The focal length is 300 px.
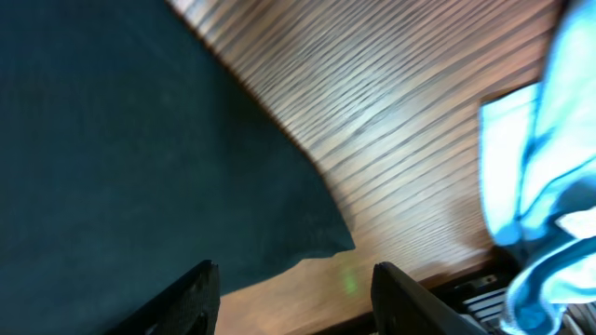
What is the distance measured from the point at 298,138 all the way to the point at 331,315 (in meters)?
0.21

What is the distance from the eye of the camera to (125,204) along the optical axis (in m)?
0.17

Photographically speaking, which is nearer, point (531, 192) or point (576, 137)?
point (576, 137)

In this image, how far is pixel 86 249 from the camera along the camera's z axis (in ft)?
0.64

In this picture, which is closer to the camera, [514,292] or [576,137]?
[576,137]

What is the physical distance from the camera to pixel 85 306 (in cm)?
24.0

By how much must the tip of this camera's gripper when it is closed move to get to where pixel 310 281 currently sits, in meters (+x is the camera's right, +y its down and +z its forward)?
(0.013, 0.060, 0.154)

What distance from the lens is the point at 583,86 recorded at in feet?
0.43

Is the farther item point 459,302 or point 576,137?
point 459,302

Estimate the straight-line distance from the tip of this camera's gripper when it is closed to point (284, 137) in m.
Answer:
0.08

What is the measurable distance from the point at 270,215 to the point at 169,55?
109 mm

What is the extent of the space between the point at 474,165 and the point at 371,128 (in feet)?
0.24

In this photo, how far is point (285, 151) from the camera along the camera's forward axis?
0.522 feet

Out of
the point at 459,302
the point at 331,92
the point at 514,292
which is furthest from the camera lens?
the point at 459,302

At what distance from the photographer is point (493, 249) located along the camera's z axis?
24.0 cm

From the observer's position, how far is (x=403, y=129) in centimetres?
15.6

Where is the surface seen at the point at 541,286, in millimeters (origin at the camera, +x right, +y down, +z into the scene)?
(172, 84, 209)

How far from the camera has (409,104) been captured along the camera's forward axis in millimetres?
146

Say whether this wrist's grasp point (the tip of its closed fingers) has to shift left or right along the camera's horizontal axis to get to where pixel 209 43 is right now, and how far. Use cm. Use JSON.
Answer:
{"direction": "left", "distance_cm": 3.4}

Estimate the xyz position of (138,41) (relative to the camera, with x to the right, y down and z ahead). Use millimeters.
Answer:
(-62, -49, 118)

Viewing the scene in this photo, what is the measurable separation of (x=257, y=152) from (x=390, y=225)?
111mm

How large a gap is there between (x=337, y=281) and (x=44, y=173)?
0.699 feet

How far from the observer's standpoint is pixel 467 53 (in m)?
0.13

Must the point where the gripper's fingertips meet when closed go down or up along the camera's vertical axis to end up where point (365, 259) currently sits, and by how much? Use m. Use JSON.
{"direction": "down", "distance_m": 0.037}

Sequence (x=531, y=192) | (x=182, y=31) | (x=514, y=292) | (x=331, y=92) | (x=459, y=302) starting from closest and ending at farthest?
(x=182, y=31)
(x=331, y=92)
(x=531, y=192)
(x=514, y=292)
(x=459, y=302)

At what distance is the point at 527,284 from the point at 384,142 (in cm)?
16.4

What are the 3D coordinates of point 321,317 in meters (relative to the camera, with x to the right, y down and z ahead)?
(0.026, 0.149, 0.295)
